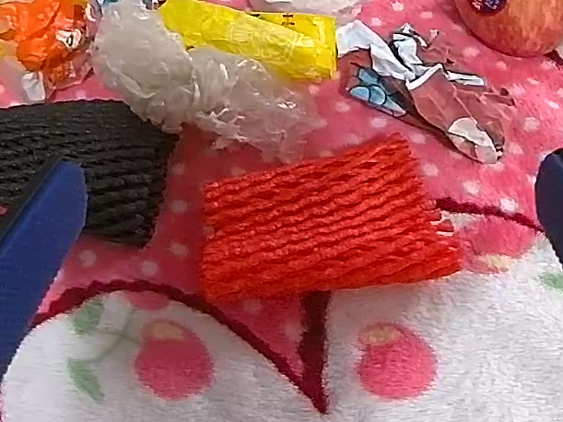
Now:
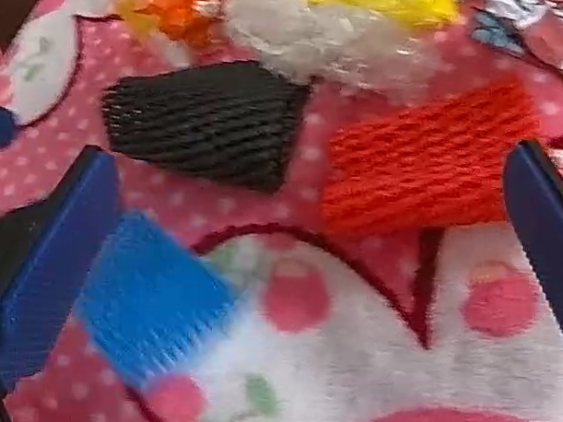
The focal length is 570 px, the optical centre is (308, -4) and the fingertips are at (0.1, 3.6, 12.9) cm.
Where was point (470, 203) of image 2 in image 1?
[361, 266]
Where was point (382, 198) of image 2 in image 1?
[268, 260]
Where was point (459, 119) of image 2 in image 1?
[342, 178]
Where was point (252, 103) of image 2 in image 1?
[119, 149]
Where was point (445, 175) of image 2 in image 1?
[334, 237]
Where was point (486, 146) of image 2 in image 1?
[374, 208]
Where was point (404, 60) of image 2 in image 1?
[284, 114]
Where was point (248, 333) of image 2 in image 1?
[124, 399]
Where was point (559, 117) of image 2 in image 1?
[440, 179]
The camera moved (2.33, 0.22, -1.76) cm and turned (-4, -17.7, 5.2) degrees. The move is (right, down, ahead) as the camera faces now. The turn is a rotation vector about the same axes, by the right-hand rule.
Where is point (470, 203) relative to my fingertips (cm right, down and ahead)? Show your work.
Match in image 1: (361, 266)
Lens distortion: large, but it has little effect on this depth
Corrected for the turn = (361, 266) rotated by (4, 17.7, -5.2) degrees = (570, 225)
Shift in x = 570 − 470 = 100 px
Pixels from centre = 570 − 308 = 262 px
Depth = (focal length × move right − pixels from centre × move ahead) ÷ shift = (570 × 2.33 − 262 × (-1.76)) ÷ 100 = (1328.1 − (-461.12)) ÷ 100 = 1789.22 ÷ 100 = 17.9 cm
Right of the camera ≈ 5.5 cm
Down from the camera ≈ 7.0 cm
From the fingertips = (right, down, depth) − fingertips = (5.5, 7.0, 17.9) − (0.1, 3.6, 12.9) = (5.4, 3.4, 5.0) cm
Would closing now pinch that exact spot? no
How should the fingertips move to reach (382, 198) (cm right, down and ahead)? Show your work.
Match in image 1: (268, 260)
Lens distortion: large, but it has little effect on this depth
Corrected for the turn = (268, 260) rotated by (4, 17.7, -5.2) degrees = (468, 215)
Shift in x = 468 − 382 = 86 px
Pixels from centre = 468 − 308 = 160 px
Depth = (focal length × move right − pixels from centre × move ahead) ÷ shift = (570 × 2.33 − 160 × (-1.76)) ÷ 86 = (1328.1 − (-281.6)) ÷ 86 = 1609.7 ÷ 86 = 18.7 cm
Right of the camera ≈ 2.6 cm
Down from the camera ≈ 7.0 cm
From the fingertips = (right, down, depth) − fingertips = (2.6, 7.0, 18.7) − (0.1, 3.6, 12.9) = (2.5, 3.4, 5.8) cm
Would closing now pinch that exact spot? no
